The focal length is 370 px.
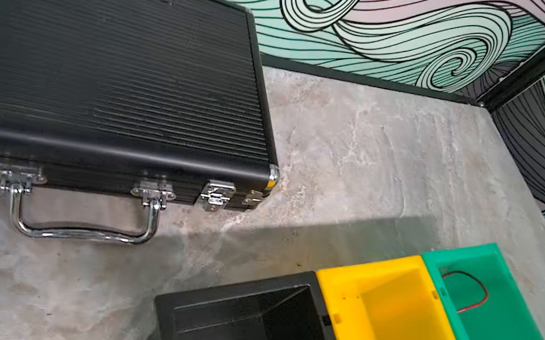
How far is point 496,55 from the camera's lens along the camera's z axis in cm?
71.3

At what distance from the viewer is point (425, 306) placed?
31.6 centimetres

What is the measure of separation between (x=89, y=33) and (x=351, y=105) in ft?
1.16

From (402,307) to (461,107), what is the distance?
0.48m

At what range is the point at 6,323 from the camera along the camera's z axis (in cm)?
22.2

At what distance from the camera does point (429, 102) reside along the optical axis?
661mm

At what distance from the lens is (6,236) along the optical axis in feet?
0.82

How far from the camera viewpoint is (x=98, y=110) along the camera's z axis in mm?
265

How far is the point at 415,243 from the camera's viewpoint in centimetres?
46.4

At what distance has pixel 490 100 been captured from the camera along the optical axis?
788 mm

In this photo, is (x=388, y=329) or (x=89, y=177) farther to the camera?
(x=388, y=329)

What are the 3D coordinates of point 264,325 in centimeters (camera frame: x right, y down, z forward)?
(-0.7, 12.6, 30.4)

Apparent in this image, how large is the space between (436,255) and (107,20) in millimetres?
344

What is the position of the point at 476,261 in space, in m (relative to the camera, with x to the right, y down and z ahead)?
(0.206, 0.089, 0.383)

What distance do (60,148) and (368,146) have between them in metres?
0.39

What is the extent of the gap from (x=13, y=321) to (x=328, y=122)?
0.40 m

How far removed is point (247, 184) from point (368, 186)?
0.22 metres

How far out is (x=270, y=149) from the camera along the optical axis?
0.33 m

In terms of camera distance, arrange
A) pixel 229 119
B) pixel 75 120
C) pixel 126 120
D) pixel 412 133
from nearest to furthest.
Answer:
1. pixel 75 120
2. pixel 126 120
3. pixel 229 119
4. pixel 412 133

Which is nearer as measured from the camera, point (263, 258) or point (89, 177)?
point (89, 177)

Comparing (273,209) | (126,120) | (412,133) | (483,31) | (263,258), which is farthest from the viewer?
(483,31)

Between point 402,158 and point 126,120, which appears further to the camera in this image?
point 402,158

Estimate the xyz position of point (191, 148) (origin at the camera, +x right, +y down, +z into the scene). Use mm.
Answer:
(-64, -14, 287)
